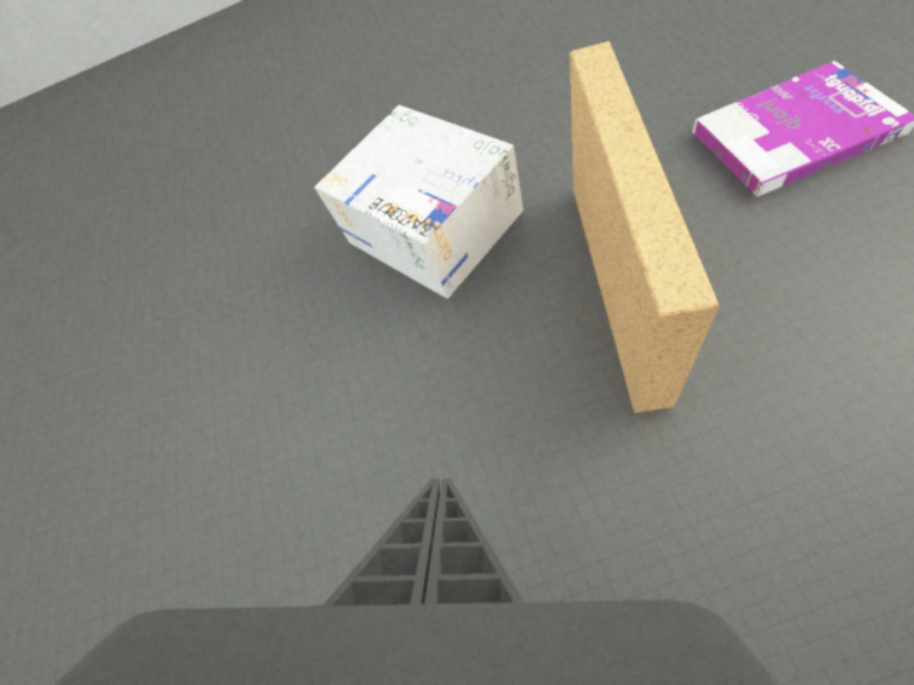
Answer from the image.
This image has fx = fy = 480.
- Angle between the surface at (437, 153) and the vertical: 90°
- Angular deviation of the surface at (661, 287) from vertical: 89°
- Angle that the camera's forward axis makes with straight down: 31°
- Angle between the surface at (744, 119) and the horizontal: 0°
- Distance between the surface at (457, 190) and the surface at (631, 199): 10.4 cm
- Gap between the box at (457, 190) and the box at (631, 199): 3.3 cm
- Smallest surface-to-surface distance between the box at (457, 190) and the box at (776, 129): 11.8 cm
